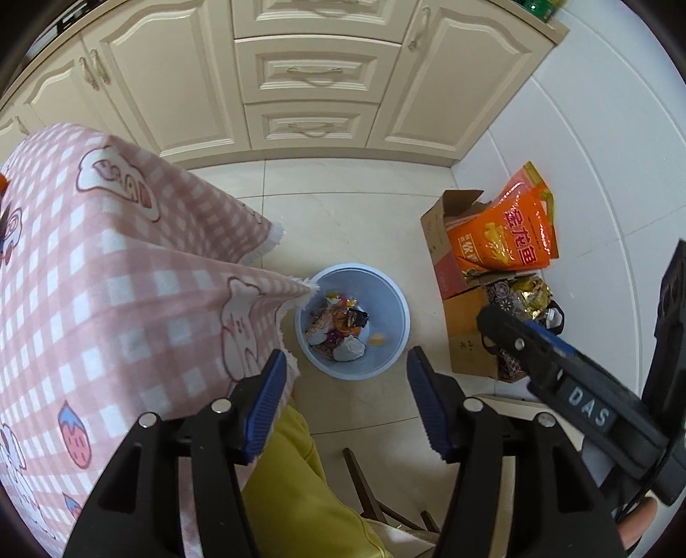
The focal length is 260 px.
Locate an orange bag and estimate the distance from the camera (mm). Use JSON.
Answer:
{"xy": [506, 232], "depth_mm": 641}

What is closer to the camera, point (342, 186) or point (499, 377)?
point (499, 377)

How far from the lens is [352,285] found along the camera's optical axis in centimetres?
68.2

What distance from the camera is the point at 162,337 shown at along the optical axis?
9.2 centimetres

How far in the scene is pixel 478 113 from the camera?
2.158 ft

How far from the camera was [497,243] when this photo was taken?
66.7 centimetres

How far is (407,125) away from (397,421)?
3.173ft

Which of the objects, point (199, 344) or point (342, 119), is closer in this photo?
point (199, 344)

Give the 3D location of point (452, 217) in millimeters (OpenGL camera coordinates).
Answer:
(388, 252, -875)

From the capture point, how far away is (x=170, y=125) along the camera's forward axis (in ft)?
1.874

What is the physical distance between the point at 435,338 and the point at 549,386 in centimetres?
79.0

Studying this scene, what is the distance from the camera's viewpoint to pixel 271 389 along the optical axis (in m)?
0.095

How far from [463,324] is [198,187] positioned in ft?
2.464

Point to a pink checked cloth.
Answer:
(107, 279)

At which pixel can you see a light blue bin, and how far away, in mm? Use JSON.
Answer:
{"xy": [397, 301], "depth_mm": 579}

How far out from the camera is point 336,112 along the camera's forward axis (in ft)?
2.209

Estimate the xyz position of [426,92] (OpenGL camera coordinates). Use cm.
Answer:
(23.8, 57.2, -59.4)

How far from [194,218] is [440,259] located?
73.2cm

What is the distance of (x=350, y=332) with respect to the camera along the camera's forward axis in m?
0.751

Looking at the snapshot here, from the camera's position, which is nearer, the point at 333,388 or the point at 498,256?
the point at 498,256
